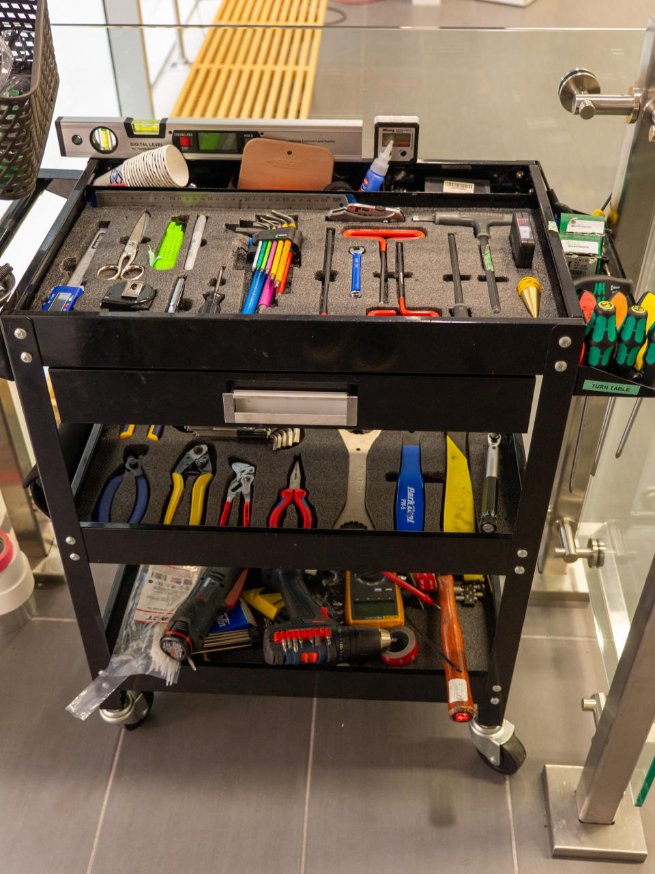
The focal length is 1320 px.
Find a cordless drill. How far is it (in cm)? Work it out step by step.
Pixel: (315, 630)
Endpoints: (271, 586), (378, 655)
Apparent size = √((378 - 271)² + (655 - 586)²) = 127 px
Real size ≈ 15.4 cm
Depth = focal length · real size / apparent size = 1320 · 15.4 / 127 = 160.1 cm
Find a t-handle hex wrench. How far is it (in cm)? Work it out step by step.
Pixel: (482, 242)
Endpoints: (464, 216), (499, 311)
Apparent size = √((499 - 464)² + (311 - 216)²) = 101 px
Real size ≈ 11.2 cm
Depth = focal length · real size / apparent size = 1320 · 11.2 / 101 = 146.4 cm
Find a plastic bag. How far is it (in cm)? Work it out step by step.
Pixel: (142, 634)
Endpoints: (86, 718), (185, 567)
Apparent size = √((185 - 86)² + (718 - 567)²) = 181 px
Real size ≈ 22.8 cm
Depth = focal length · real size / apparent size = 1320 · 22.8 / 181 = 166.3 cm
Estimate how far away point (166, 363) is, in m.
1.310
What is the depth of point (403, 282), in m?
1.387
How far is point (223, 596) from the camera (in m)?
1.662
